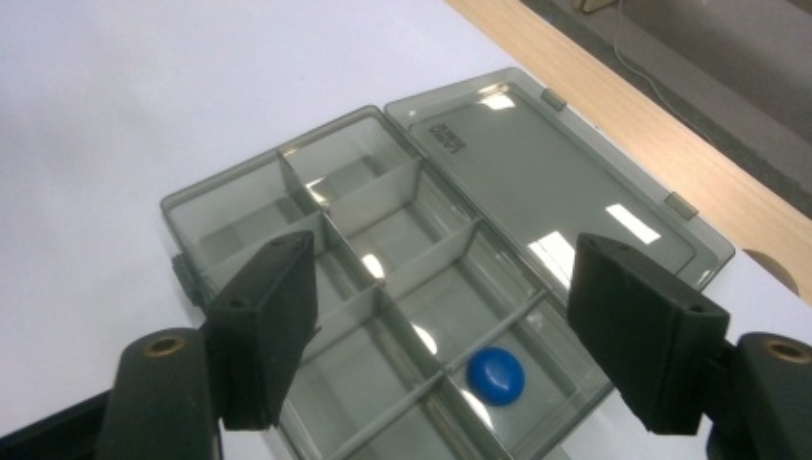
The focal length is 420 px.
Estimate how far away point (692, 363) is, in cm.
6.7
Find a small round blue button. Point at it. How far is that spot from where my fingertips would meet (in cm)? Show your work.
Where the fingertips would meet: pixel (438, 254), depth ≈ 11.2 cm
Small round blue button: pixel (496, 374), depth ≈ 20.6 cm
Forward = object depth - fingertip depth = 20.6 - 11.2 = 9.4 cm
Right of the fingertips ≈ 3.7 cm
Down from the fingertips ≈ 6.5 cm
Straight-line distance = sqrt(forward^2 + right^2 + down^2) = sqrt(9.4^2 + 3.7^2 + 6.5^2) = 12.0 cm
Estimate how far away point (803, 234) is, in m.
0.305
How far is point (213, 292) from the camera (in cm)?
18.8
